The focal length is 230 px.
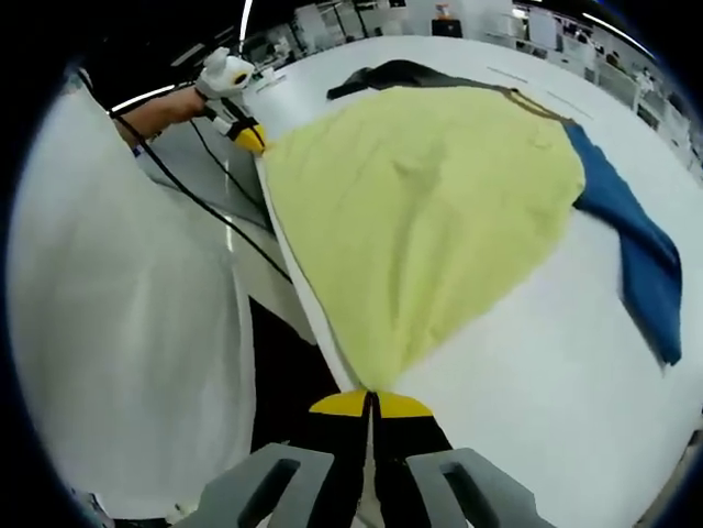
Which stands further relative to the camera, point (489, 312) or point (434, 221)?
point (434, 221)

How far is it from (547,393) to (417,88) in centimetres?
43.1

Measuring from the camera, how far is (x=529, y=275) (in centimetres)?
12.5

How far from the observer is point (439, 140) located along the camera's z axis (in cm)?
20.2

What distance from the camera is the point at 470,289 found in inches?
5.18

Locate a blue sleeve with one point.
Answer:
(643, 259)

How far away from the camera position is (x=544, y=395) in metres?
0.094

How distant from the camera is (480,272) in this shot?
0.135 metres

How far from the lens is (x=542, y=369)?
101 millimetres

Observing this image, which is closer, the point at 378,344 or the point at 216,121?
the point at 378,344

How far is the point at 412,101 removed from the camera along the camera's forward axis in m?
0.259

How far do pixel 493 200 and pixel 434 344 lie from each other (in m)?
0.121

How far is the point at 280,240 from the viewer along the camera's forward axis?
19.6cm

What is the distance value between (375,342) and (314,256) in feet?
0.268

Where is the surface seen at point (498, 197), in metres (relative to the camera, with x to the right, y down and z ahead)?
(0.107, -0.068, 0.155)

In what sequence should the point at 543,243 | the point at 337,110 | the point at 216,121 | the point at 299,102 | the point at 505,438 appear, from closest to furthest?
1. the point at 505,438
2. the point at 543,243
3. the point at 216,121
4. the point at 337,110
5. the point at 299,102

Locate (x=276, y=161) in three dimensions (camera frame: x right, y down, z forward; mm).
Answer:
(-119, -164, 270)

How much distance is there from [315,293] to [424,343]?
0.268ft
